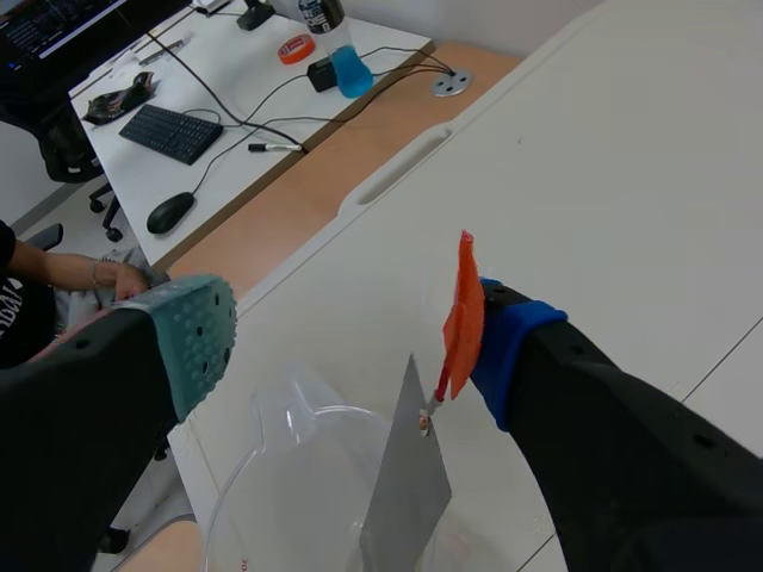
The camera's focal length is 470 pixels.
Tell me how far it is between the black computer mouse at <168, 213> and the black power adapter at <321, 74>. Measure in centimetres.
40.2 cm
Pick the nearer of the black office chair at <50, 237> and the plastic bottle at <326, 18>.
the plastic bottle
